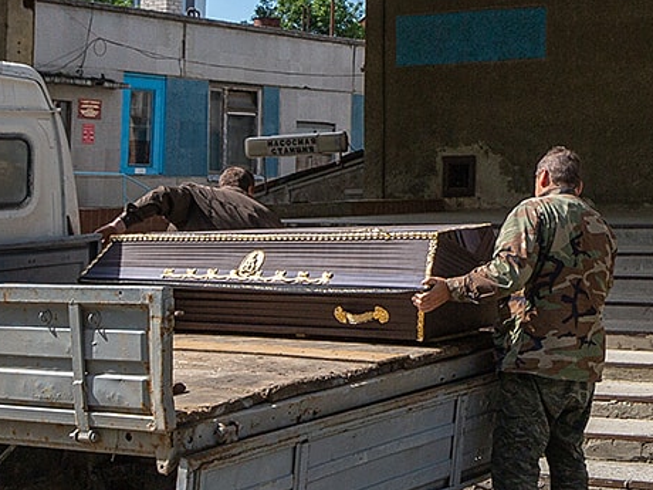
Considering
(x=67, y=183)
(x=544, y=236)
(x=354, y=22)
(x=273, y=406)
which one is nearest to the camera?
(x=273, y=406)

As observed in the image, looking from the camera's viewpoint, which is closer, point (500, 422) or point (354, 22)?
point (500, 422)

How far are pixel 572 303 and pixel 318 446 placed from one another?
1398 mm

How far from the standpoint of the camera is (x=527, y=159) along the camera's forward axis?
14325 mm

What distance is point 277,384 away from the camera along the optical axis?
485cm

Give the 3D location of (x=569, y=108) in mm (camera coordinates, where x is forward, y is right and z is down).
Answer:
(14126, 2276, -1274)

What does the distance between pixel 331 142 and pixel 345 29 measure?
40.0 metres

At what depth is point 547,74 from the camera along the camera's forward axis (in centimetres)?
1424

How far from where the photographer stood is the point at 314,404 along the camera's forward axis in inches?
194

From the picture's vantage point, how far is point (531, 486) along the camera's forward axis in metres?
5.90

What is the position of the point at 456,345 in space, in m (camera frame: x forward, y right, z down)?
(5.88, 0.50, 0.39)

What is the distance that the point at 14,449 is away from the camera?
4983mm

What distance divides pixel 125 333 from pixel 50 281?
260 centimetres

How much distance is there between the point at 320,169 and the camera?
20104 millimetres

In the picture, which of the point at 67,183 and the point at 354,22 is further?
the point at 354,22

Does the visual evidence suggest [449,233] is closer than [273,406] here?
No

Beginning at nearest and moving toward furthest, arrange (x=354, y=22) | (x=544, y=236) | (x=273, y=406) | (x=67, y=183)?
(x=273, y=406) < (x=544, y=236) < (x=67, y=183) < (x=354, y=22)

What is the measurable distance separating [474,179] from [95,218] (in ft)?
12.0

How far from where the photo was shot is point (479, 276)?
567cm

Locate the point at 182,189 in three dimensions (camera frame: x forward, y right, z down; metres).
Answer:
(8.35, -0.79, -0.31)

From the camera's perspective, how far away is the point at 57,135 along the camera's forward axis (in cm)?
704

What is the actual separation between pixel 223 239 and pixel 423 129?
8.63m

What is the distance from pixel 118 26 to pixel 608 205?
14740mm
